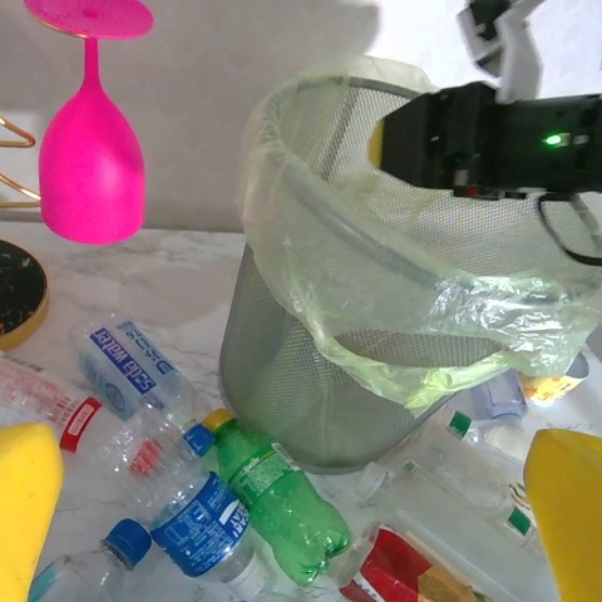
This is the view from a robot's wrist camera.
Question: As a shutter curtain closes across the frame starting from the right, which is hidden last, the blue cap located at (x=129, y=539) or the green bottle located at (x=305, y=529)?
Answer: The blue cap.

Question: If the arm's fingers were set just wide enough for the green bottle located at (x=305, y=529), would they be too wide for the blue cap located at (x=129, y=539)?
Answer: Yes.

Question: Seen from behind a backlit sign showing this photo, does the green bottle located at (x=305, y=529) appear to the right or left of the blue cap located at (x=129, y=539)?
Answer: Left.

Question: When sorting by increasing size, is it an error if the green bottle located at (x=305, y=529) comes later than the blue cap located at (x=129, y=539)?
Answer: No.

